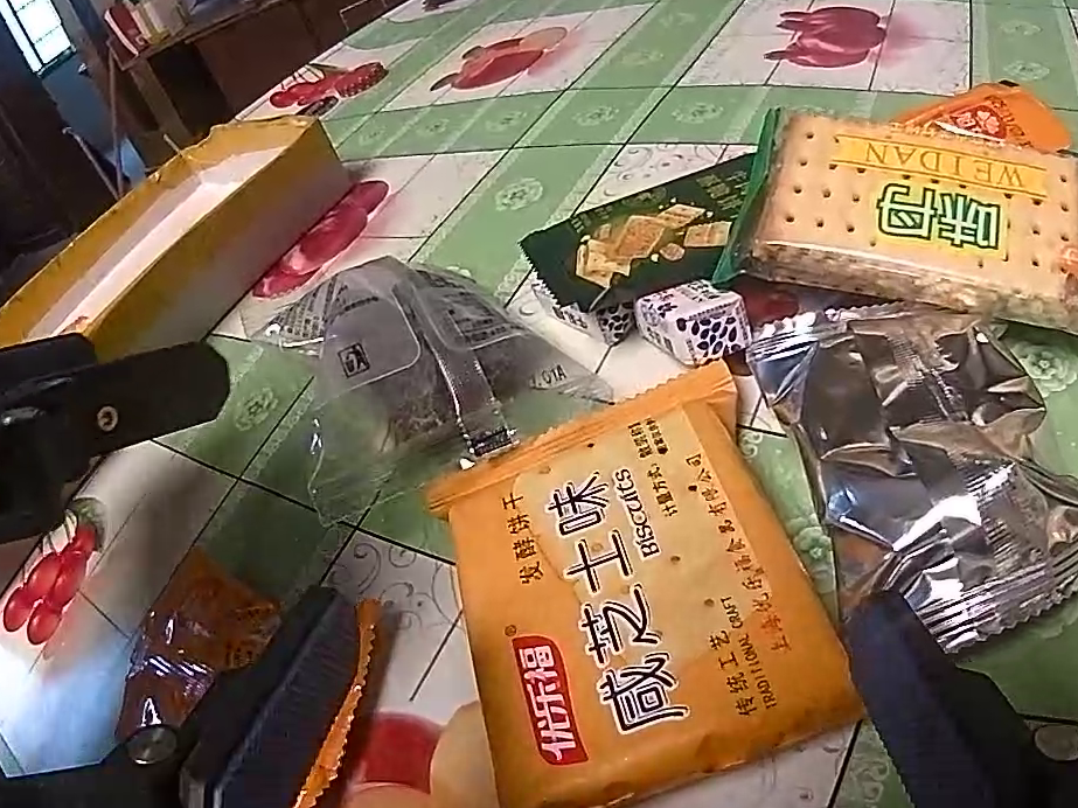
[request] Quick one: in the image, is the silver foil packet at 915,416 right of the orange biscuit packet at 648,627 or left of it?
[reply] right
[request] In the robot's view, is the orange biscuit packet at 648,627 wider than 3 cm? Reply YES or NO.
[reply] YES.
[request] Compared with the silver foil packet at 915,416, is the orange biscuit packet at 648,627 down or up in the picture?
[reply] down
